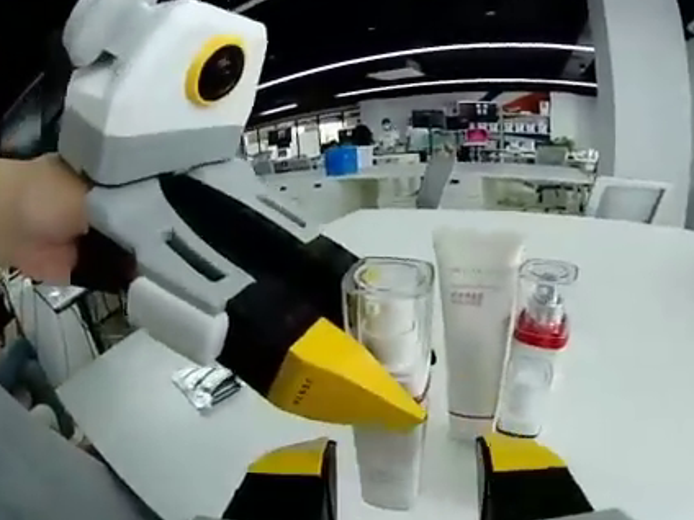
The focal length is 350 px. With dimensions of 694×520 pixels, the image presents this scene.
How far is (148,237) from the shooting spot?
0.303ft

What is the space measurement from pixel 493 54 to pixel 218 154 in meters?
5.539

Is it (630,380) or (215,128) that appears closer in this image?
(215,128)

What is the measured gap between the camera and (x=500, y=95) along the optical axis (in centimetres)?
489.8

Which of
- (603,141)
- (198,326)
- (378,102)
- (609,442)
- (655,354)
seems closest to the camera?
(198,326)

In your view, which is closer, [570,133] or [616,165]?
[616,165]

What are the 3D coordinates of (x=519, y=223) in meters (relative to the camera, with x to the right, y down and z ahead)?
(0.498, -0.116, 0.916)

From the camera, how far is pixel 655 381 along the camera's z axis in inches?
9.66

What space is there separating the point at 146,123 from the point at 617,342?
49.1 cm

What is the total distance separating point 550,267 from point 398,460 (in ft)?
0.512

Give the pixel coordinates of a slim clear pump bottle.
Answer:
[532, 355]

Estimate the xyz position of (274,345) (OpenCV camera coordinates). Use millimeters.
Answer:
(-20, 23, 91)

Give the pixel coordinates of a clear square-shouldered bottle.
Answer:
[392, 326]

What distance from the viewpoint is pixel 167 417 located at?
33.9 centimetres

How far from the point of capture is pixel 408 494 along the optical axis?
0.394 ft

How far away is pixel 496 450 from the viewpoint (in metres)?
0.084

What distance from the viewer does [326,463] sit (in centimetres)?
8.5

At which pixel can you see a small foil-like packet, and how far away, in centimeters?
(208, 383), 39.4 centimeters

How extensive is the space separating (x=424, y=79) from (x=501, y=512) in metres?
6.107

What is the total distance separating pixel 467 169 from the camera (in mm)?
2504

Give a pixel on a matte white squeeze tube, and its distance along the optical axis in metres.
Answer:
(475, 326), 0.223 metres
